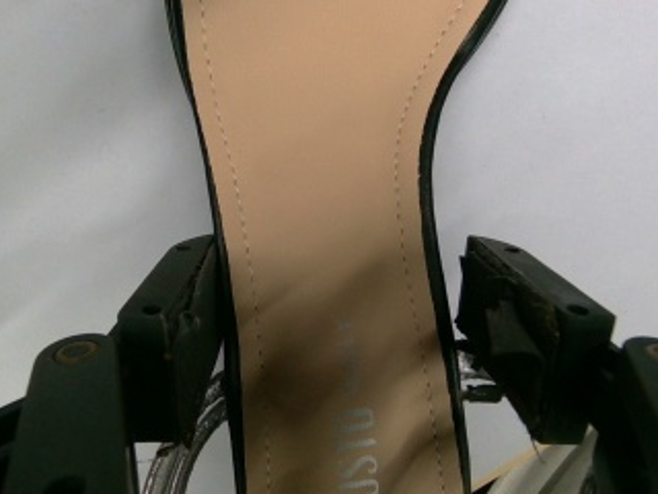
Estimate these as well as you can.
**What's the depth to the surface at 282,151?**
That's 8.2 cm.

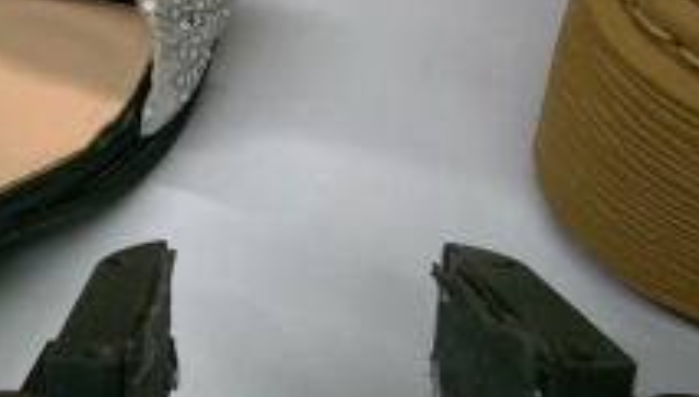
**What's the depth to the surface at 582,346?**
That's 7.3 cm.

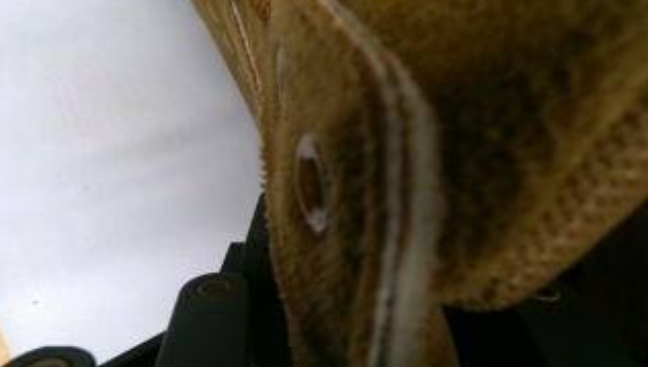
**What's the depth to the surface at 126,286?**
That's 17.9 cm.

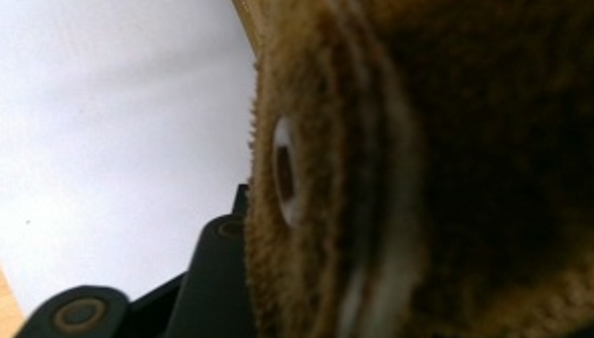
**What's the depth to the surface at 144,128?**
That's 17.1 cm.

